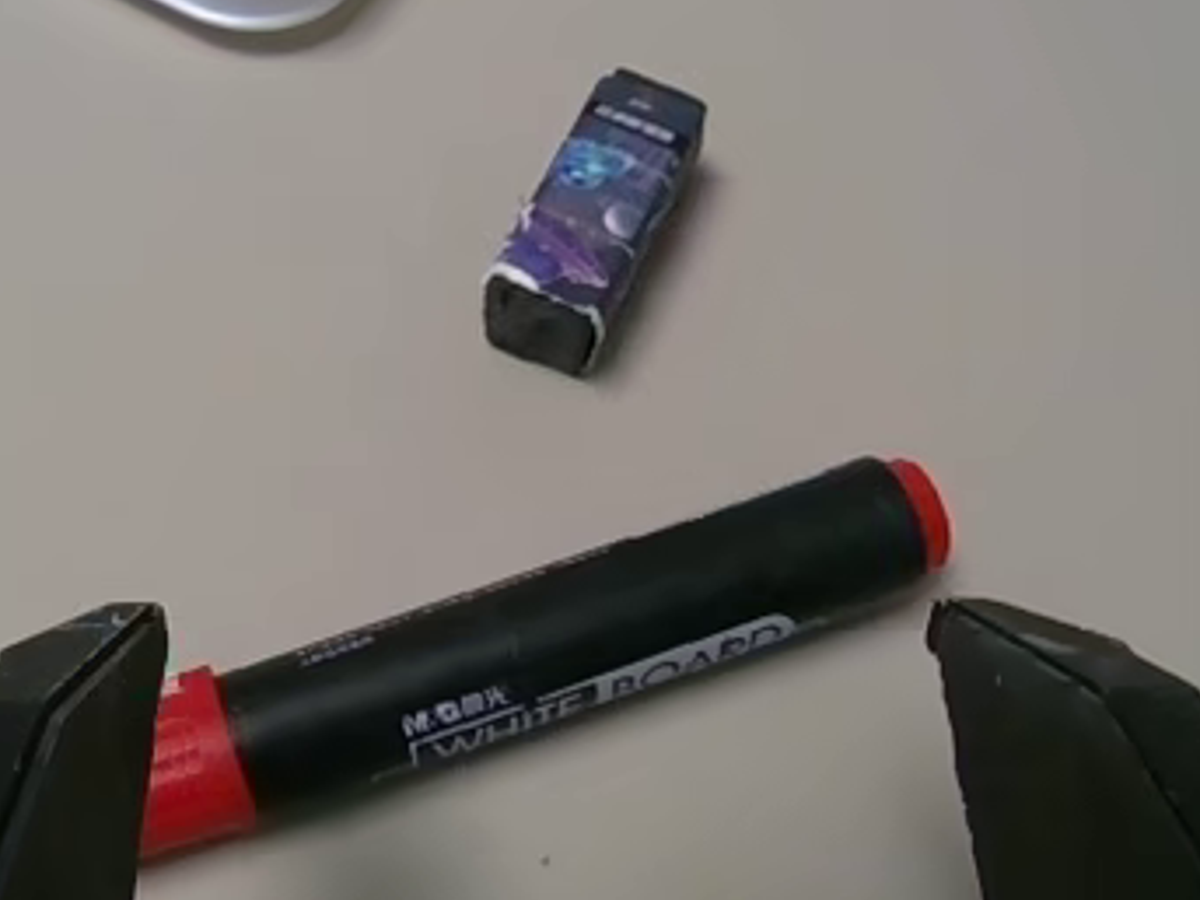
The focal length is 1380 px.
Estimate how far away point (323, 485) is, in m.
0.183
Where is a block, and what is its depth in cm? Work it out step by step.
Position in the image: (593, 222)
Endpoints: (521, 360), (661, 85)
Span in pixels = √((661 − 521)² + (360 − 85)²) = 309 px
True span ≈ 4.6 cm
Depth = focal length × true span ÷ span in pixels = 1380 × 4.6 ÷ 309 = 20.5 cm
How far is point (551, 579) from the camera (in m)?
0.165
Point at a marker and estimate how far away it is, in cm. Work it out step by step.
Position in the image: (540, 660)
Endpoints: (512, 580), (558, 727)
Span in pixels = √((558 − 512)² + (727 − 580)²) = 154 px
True span ≈ 1.8 cm
Depth = focal length × true span ÷ span in pixels = 1380 × 1.8 ÷ 154 = 16.1 cm
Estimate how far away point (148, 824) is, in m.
0.156
